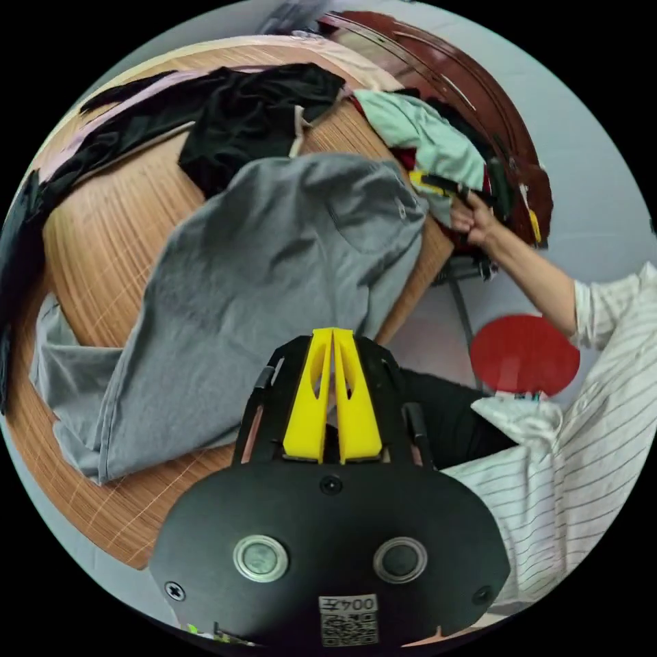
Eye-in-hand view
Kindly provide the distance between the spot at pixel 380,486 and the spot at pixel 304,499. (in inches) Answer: 0.9
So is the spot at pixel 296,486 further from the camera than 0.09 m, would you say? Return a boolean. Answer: false
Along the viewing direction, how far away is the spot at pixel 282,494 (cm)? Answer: 4.3
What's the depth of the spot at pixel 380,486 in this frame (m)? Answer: 0.045
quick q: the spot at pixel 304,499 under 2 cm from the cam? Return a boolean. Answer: false
